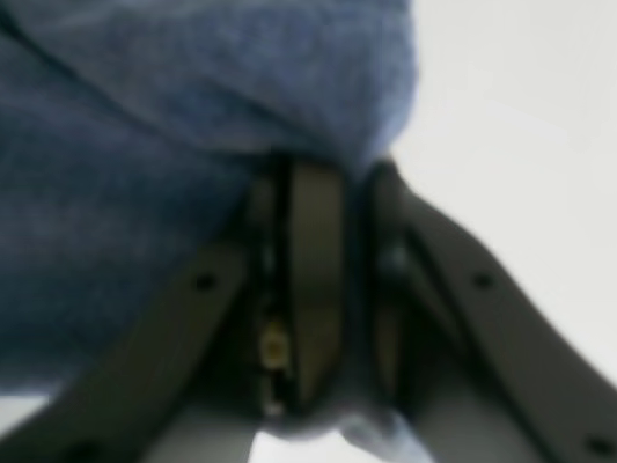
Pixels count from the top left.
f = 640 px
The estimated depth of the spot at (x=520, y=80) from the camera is 10.0 inches.
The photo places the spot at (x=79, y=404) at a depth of 2.6 inches.
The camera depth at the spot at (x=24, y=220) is 5.1 inches.
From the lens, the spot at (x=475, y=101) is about 10.0 inches away.
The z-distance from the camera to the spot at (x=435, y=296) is 3.3 inches.
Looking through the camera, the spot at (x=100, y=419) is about 2.5 inches away.
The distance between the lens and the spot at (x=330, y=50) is 4.2 inches.
